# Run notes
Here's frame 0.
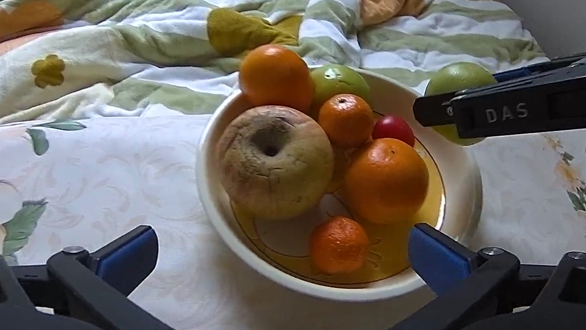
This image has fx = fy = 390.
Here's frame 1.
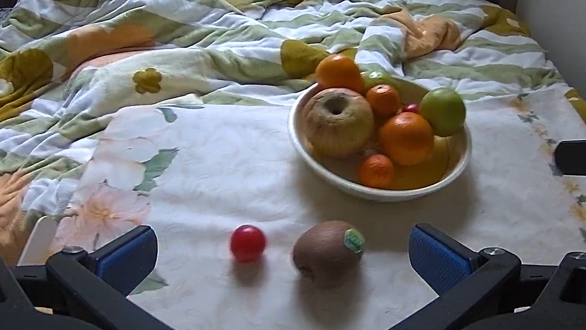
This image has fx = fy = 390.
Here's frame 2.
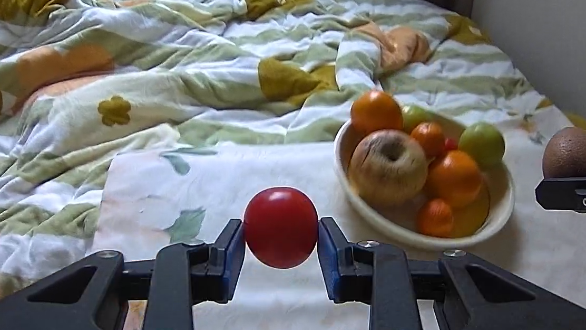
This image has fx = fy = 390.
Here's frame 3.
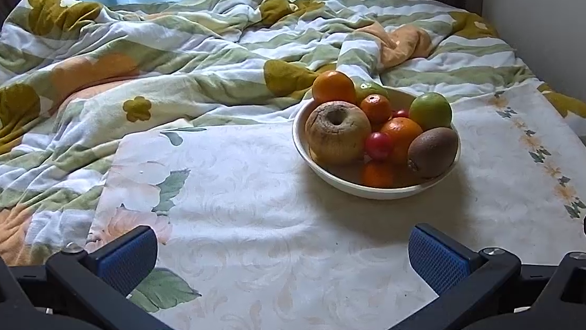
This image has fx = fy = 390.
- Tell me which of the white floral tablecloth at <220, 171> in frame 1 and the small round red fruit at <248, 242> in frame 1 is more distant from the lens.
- The farther one is the white floral tablecloth.
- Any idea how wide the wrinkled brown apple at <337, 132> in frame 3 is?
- Maybe 2.8 in.
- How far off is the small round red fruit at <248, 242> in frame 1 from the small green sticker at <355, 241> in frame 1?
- Estimated: 3.4 in.
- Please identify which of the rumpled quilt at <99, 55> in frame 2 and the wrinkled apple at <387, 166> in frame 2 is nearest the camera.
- That would be the wrinkled apple.
